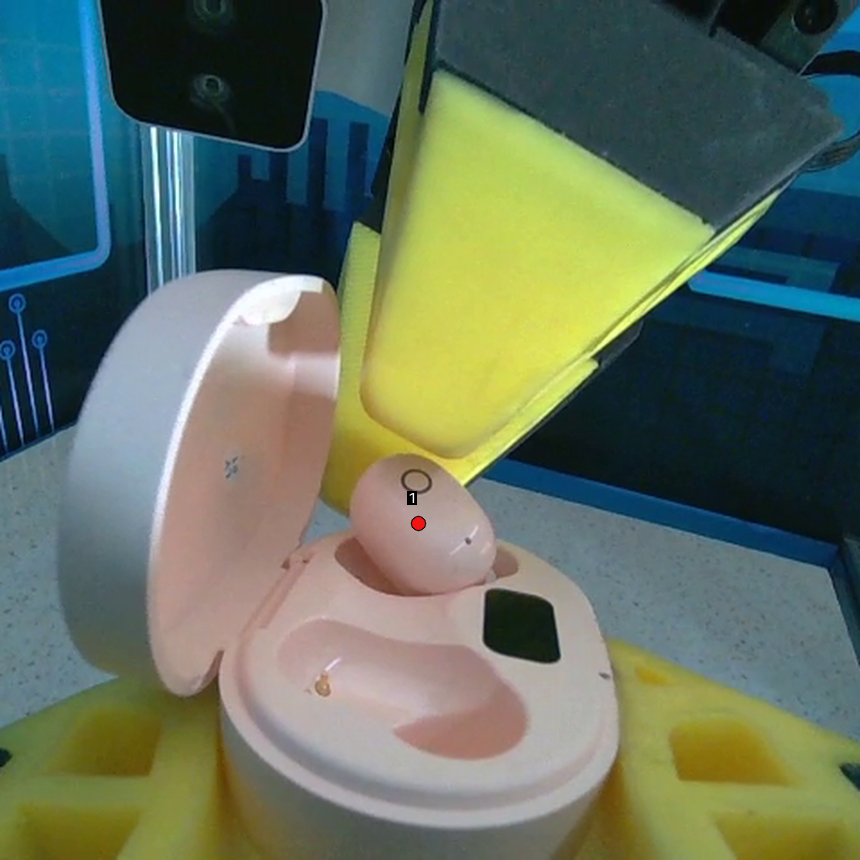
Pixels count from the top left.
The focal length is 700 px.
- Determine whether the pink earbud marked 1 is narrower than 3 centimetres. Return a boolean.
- True
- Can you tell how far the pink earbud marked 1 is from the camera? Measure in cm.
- 8 centimetres.
